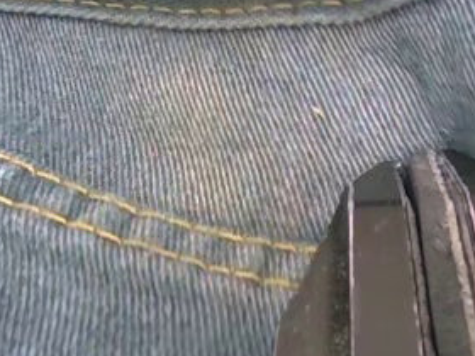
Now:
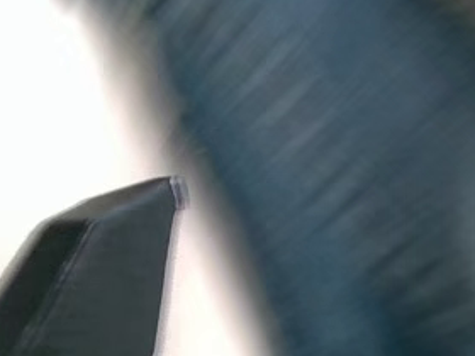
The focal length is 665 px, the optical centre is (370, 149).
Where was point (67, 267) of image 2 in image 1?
on the gripper
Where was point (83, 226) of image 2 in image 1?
on the gripper
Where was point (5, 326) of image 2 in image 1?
on the gripper
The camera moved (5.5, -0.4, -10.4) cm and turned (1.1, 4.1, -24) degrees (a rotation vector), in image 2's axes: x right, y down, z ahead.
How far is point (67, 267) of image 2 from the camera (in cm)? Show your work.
In image 1: it moves with the camera, so can't triangulate
Estimated depth: about 6.9 cm
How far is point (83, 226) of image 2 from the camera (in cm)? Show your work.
In image 1: it moves with the camera, so can't triangulate
Estimated depth: about 7.9 cm
